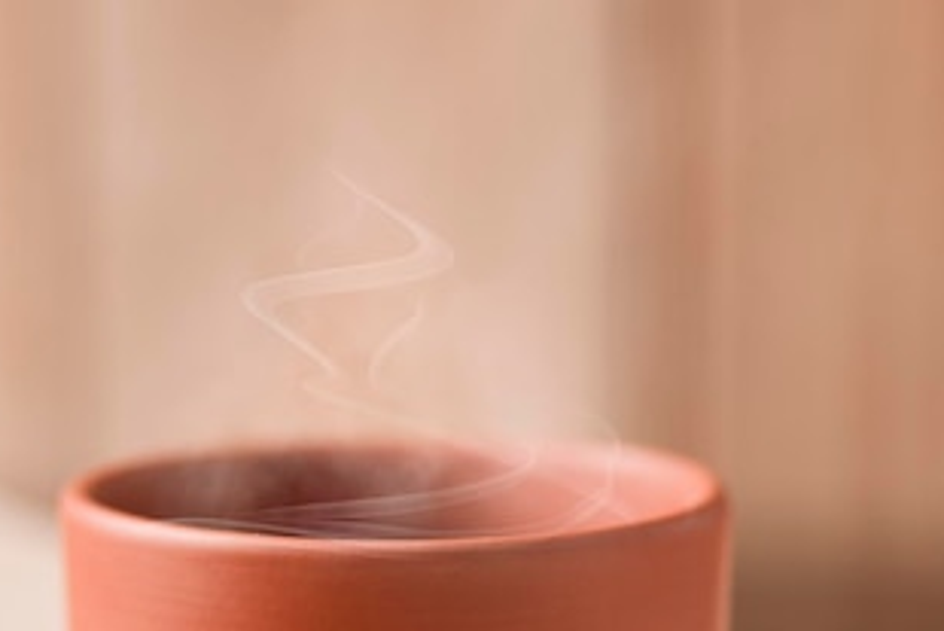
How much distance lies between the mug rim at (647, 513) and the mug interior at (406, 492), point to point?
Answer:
Close to 3.7 centimeters.
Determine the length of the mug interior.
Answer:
8.1 centimeters or so.
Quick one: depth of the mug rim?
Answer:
The depth is 47.8 centimeters.
